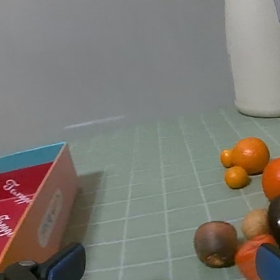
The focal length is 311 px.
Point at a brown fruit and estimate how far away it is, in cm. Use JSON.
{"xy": [214, 242], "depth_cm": 19.9}
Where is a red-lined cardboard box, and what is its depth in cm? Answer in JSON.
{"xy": [55, 193], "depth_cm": 27.3}
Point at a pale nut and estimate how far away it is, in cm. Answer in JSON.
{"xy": [255, 224], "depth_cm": 20.8}
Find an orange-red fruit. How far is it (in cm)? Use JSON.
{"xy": [247, 254], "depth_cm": 18.7}
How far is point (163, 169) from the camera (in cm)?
37.0
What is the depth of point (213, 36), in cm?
53.3
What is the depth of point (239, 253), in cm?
19.3
